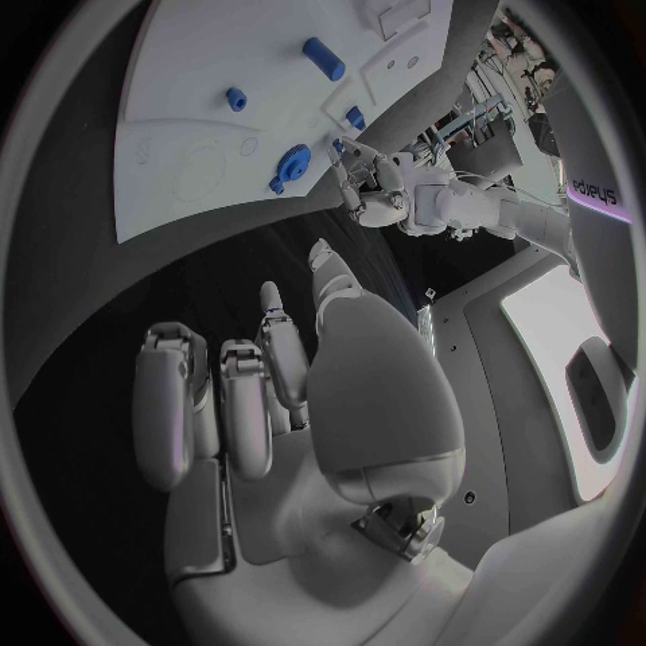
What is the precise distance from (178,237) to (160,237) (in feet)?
0.10

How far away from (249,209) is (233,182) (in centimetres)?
10.1

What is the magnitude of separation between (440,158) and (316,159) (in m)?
1.35

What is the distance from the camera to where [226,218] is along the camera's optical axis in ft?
0.85

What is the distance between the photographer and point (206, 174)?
6.02 inches

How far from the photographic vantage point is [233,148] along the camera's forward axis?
151 mm

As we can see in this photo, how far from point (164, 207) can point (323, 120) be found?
228mm

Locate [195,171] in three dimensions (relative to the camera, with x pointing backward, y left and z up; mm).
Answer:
(-138, 126, 125)

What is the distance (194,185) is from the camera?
0.15 meters

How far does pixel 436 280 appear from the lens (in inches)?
104.12

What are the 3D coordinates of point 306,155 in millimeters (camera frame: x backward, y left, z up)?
(-238, 18, 208)

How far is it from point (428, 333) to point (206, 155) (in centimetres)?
314.0

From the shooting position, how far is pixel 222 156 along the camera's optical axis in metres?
0.15

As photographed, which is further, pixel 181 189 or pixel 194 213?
pixel 194 213

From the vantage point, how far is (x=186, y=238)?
0.21 m

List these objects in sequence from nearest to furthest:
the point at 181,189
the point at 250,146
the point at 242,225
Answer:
1. the point at 181,189
2. the point at 250,146
3. the point at 242,225

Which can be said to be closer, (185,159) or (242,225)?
(185,159)

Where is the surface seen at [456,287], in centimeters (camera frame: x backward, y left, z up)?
(-254.4, -238.0, 47.5)

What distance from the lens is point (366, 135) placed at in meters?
0.32

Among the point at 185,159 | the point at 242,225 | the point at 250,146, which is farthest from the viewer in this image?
the point at 242,225

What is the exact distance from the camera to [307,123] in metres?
0.19

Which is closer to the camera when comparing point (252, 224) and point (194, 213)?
point (194, 213)

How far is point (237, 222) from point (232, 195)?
0.08 m
